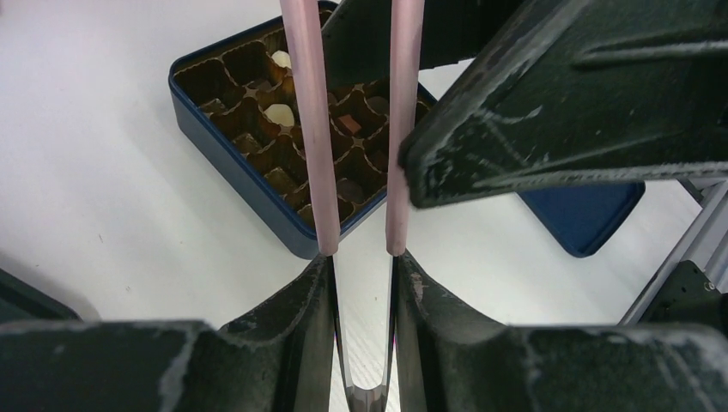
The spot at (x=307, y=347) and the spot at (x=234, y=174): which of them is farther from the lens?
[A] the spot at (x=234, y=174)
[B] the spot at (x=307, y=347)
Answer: [A]
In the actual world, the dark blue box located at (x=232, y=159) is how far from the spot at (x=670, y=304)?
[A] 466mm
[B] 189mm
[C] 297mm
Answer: [A]
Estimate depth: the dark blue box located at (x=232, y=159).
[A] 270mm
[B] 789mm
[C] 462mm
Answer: [A]
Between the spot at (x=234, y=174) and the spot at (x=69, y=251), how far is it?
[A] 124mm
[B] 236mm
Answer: [A]
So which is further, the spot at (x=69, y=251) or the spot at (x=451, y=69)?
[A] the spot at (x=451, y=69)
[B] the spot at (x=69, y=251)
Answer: [A]
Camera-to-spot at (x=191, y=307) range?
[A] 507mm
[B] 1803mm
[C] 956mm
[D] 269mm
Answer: [D]
